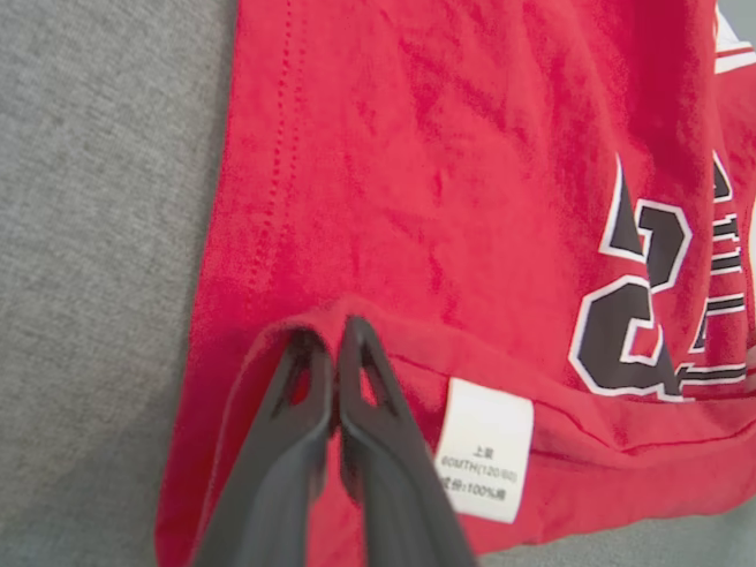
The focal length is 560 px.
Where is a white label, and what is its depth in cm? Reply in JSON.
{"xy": [484, 465], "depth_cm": 14.0}
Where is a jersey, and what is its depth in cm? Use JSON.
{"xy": [429, 137], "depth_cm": 15.0}
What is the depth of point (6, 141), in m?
0.10
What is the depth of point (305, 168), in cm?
12.8
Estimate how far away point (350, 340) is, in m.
0.10
